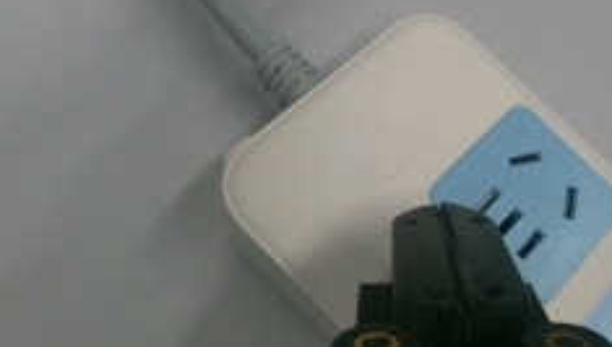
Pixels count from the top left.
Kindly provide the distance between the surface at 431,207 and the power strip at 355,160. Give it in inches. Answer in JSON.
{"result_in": 0.7}
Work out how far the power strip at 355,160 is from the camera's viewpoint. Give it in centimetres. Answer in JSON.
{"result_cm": 12.0}
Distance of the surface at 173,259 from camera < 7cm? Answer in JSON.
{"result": false}
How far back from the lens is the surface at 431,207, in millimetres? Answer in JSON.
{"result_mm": 117}
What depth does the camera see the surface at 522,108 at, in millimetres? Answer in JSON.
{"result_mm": 126}
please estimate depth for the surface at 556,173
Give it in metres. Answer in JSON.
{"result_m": 0.120}
